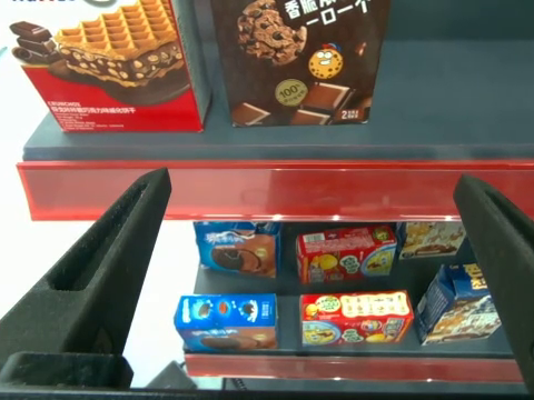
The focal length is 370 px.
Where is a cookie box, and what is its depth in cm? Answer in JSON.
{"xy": [300, 56], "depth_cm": 20.1}
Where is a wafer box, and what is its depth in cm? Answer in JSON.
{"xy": [111, 61], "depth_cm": 20.1}
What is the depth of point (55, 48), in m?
0.195
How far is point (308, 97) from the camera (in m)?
0.223
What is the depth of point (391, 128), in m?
0.234
